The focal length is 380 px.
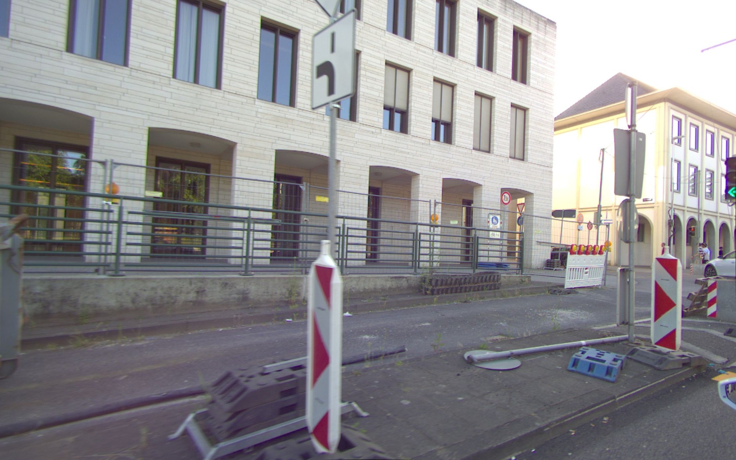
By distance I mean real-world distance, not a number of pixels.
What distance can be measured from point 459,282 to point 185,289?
19.4 ft

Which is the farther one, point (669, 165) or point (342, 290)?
point (669, 165)

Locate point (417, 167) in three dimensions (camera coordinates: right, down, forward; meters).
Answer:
(1.92, -2.58, 15.44)

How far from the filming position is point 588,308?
7.95 m

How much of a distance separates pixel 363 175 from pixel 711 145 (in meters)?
31.6

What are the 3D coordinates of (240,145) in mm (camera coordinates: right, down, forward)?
(-4066, -2626, 11759)

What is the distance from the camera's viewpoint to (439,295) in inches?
337

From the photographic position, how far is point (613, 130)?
5230mm

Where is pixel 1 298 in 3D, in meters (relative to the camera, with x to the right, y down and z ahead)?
(-3.78, 0.64, 3.86)

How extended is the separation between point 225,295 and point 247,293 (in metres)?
0.37

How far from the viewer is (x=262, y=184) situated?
1216 cm

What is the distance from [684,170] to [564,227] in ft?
28.7

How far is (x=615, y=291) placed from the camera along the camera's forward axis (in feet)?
16.9

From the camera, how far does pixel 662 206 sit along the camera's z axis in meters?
25.8

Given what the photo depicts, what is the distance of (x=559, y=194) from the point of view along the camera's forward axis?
32141 millimetres

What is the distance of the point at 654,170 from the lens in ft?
85.1

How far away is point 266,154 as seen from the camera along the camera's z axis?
12209 mm

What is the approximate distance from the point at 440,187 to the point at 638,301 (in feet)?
37.9

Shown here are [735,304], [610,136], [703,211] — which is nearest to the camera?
[610,136]

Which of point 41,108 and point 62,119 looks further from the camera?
point 62,119

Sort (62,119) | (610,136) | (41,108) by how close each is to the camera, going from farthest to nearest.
(62,119) > (41,108) > (610,136)

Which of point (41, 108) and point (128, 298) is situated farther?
point (41, 108)

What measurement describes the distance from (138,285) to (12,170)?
921cm
